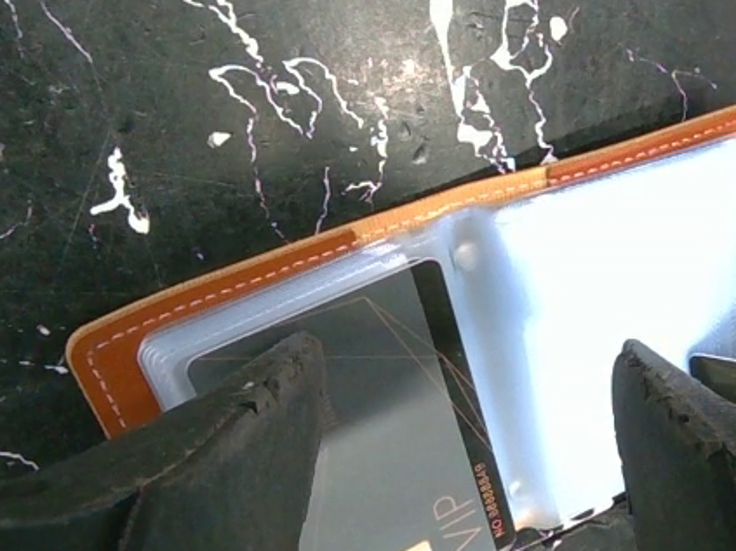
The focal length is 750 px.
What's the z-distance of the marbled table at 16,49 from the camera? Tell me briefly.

Around 12.6 cm.

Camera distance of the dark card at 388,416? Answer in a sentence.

That's 16.3 cm.

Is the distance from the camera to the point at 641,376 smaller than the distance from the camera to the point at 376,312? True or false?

True

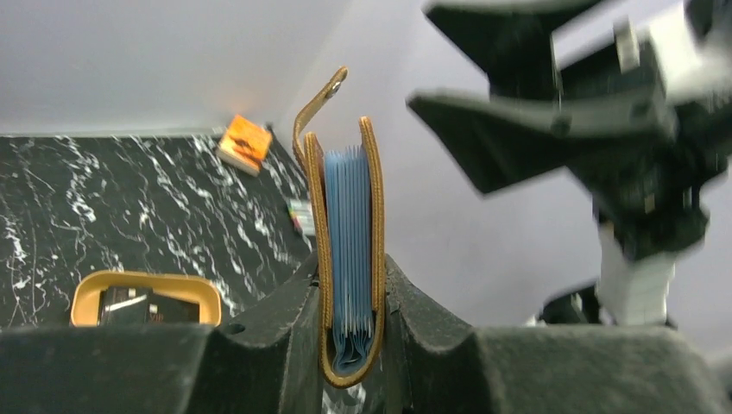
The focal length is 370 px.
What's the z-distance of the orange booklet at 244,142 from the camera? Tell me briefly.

Around 94.7 cm.

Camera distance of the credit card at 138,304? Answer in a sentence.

That's 53.4 cm.

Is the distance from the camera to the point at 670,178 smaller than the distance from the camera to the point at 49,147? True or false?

True

